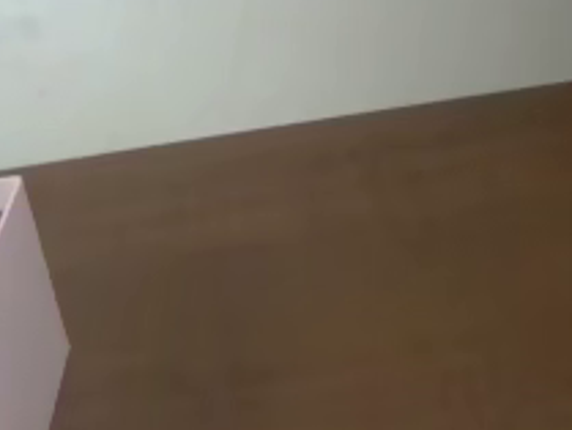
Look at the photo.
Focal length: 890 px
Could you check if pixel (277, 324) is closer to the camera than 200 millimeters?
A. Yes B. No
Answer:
B
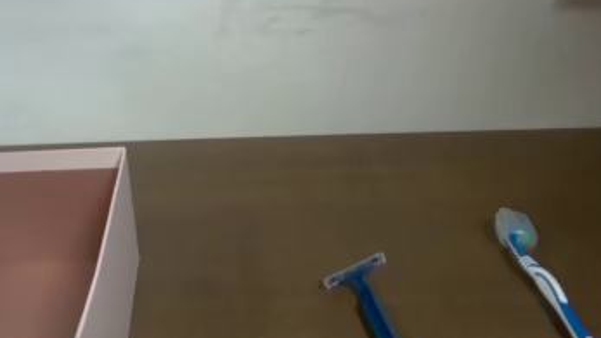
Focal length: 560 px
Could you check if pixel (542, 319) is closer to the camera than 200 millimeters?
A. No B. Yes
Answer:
A
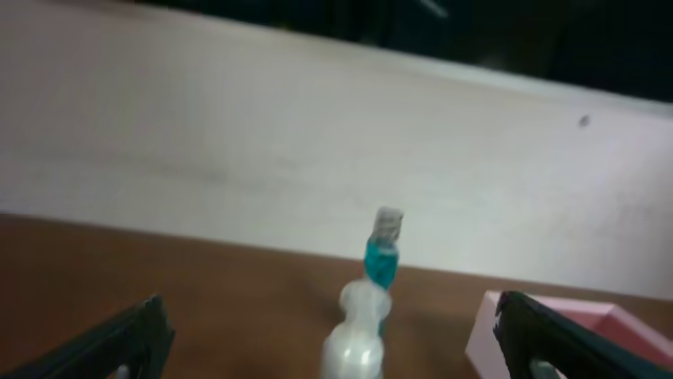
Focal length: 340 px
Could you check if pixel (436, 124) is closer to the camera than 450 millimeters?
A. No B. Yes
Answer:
A
